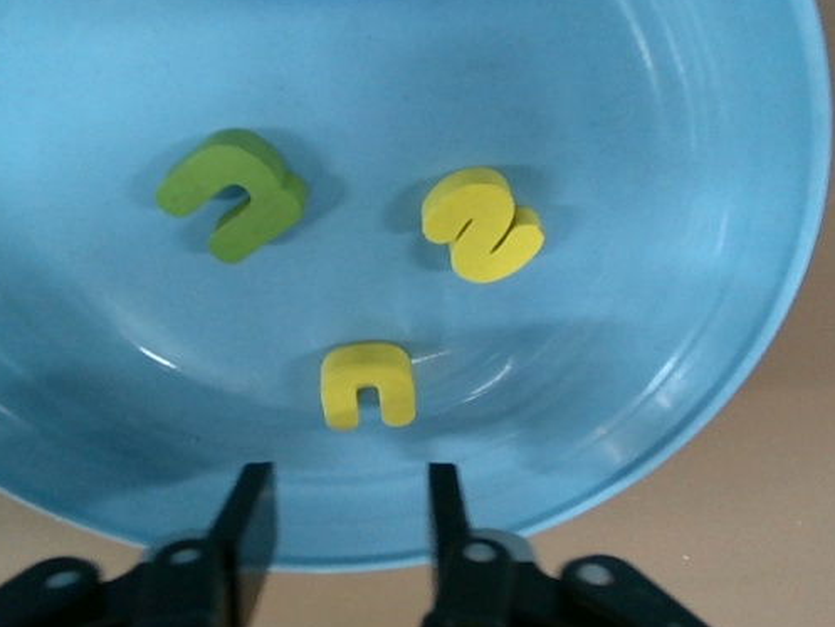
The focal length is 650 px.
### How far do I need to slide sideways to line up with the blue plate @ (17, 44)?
About 0.056 meters left.

